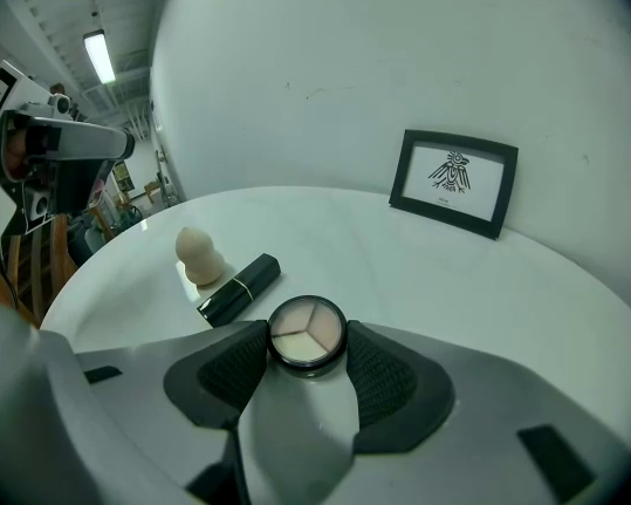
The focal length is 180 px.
* **depth to the beige egg-shaped sponge near column 198, row 257:** 14 centimetres.
* **sensor-to-surface at column 160, row 111 distance:** 128 centimetres.
* **real distance the glossy black lipstick near column 239, row 288 to the surface at column 160, row 111:** 272 centimetres.
